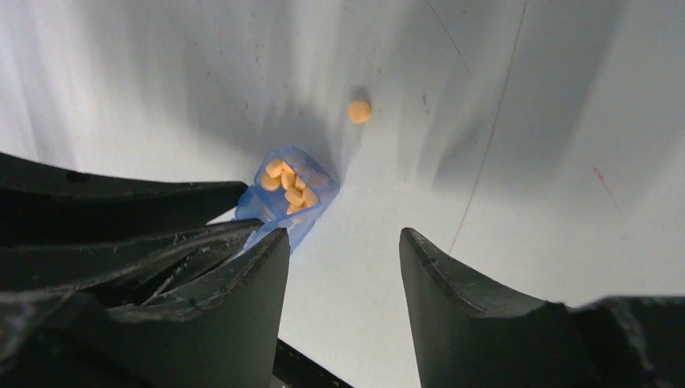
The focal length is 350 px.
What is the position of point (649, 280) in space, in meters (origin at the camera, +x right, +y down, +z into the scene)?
(0.111, 0.031, 0.125)

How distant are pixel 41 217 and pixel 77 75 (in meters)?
0.207

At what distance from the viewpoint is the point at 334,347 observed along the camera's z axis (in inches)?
8.78

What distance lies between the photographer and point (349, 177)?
0.180 metres

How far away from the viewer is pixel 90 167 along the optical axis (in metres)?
0.330

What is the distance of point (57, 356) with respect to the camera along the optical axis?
0.035 m

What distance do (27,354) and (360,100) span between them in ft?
0.492

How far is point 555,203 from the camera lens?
5.28 inches

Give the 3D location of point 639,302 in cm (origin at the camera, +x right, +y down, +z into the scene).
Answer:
(2.9, 1.1, 3.4)

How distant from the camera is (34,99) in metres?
0.351

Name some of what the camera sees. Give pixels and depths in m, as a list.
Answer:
- tiny round orange pill (360, 111): 0.161 m

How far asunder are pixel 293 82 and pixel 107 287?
5.16 inches

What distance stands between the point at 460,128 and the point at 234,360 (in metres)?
0.119

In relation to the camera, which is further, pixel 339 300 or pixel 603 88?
pixel 339 300

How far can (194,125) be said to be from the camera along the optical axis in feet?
0.765

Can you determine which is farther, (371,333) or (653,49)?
(371,333)

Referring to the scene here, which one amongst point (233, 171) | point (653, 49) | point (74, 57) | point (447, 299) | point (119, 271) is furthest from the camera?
point (74, 57)

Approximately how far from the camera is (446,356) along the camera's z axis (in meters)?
0.081
